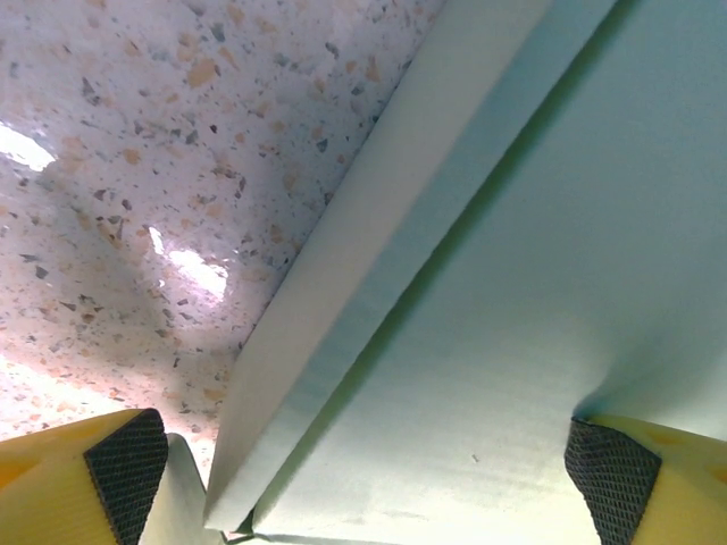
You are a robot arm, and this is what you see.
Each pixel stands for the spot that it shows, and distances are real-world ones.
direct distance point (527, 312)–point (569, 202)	0.7 in
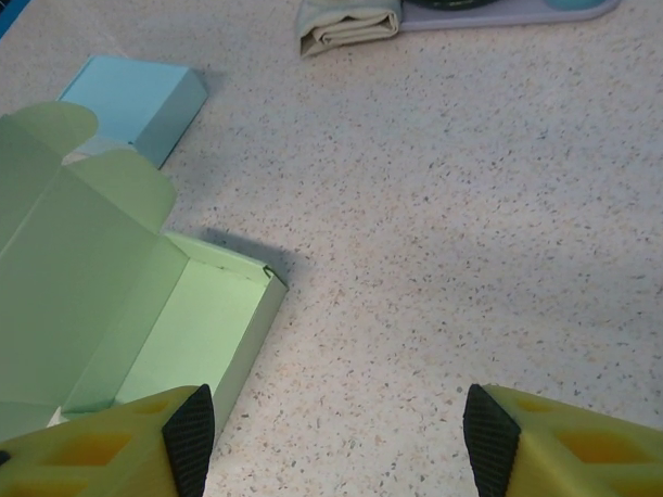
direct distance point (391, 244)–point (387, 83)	6.6 in
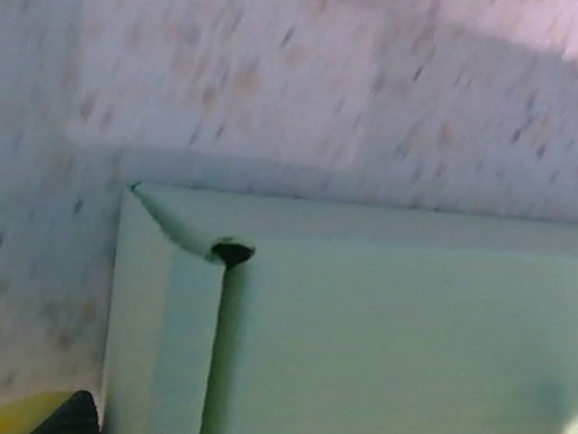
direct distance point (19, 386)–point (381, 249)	2.4 in
